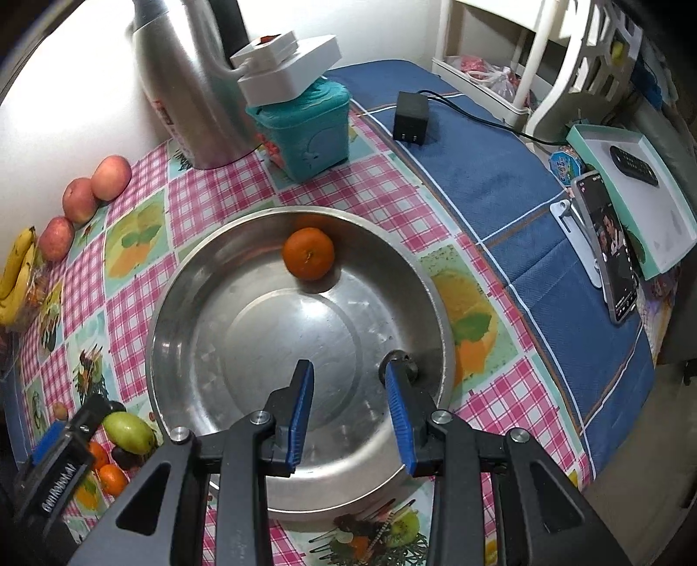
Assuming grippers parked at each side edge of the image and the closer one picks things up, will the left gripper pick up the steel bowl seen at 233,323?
yes
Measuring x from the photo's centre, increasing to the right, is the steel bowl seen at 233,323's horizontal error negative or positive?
negative
